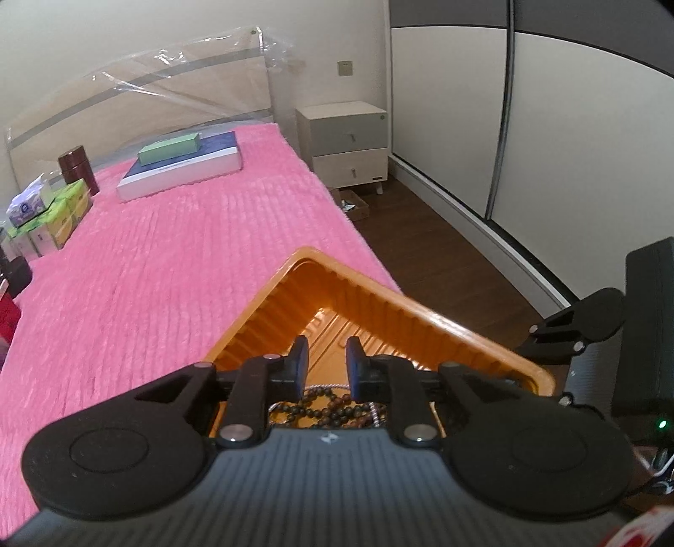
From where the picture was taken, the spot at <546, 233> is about 89.4 centimetres away.
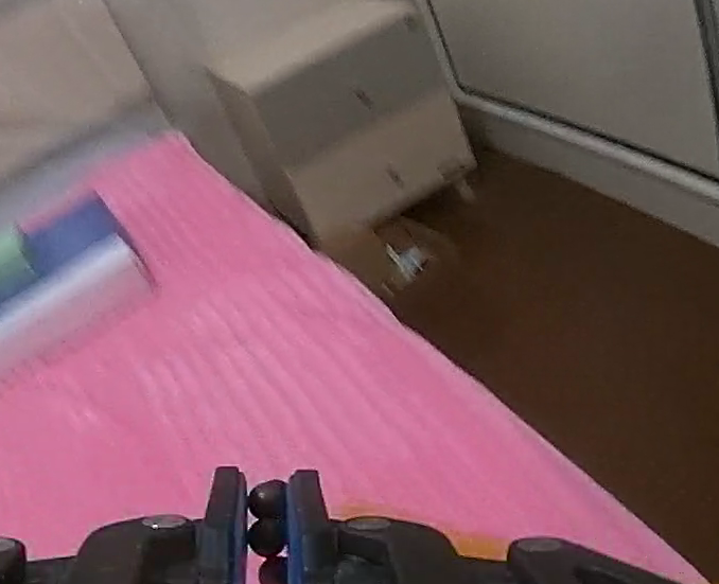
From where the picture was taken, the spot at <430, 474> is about 50.4 centimetres away.
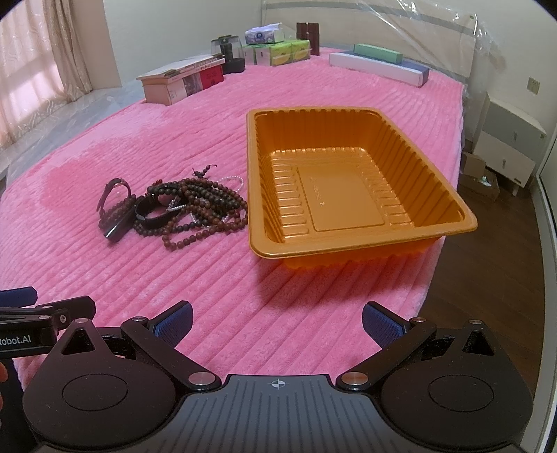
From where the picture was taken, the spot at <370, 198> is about 30.1 centimetres away.
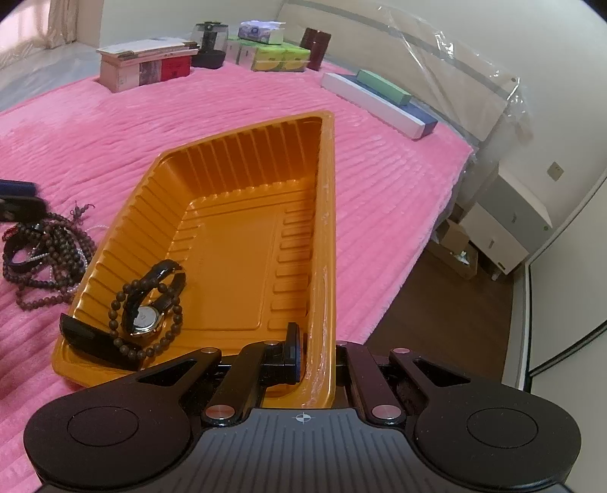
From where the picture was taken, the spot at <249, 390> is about 6.7 centimetres away.
